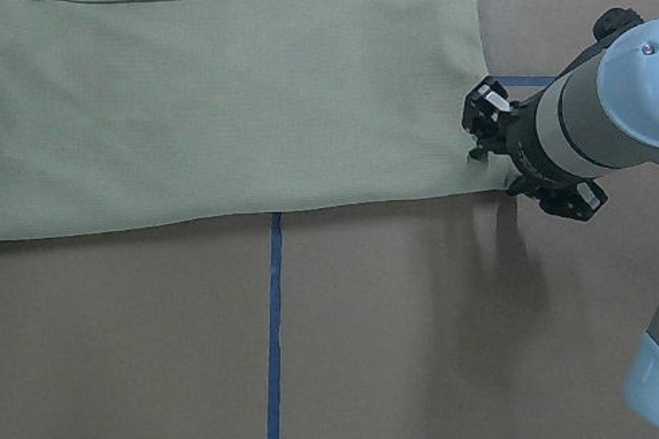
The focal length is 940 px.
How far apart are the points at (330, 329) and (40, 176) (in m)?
0.291
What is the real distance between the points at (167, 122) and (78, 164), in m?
0.089
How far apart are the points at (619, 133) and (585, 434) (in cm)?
33.4
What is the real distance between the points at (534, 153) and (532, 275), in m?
0.196
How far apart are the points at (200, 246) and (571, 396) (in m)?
0.345
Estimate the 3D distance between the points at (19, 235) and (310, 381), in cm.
28.7
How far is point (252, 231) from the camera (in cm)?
84.6
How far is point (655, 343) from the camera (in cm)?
57.4
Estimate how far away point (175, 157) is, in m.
0.858
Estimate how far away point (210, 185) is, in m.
0.833
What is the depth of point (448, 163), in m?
0.840
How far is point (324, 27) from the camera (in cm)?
90.8
